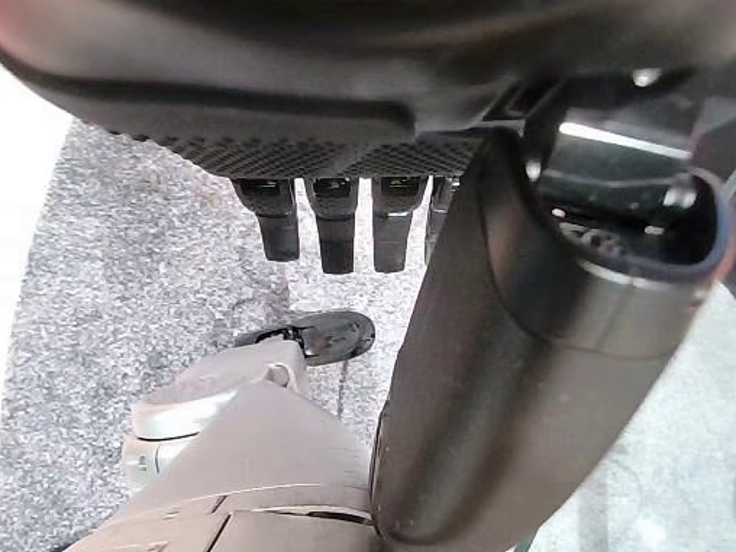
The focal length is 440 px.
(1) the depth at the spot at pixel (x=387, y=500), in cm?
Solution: About 8.3 centimeters
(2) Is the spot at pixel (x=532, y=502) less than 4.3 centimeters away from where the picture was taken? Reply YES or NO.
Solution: NO
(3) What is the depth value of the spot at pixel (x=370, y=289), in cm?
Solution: About 59.5 centimeters
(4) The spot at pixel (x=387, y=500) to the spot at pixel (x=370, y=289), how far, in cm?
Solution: About 51.3 centimeters
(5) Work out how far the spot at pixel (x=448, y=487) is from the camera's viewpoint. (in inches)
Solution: About 2.7 inches
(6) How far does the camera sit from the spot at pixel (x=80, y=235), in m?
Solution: About 0.548 meters
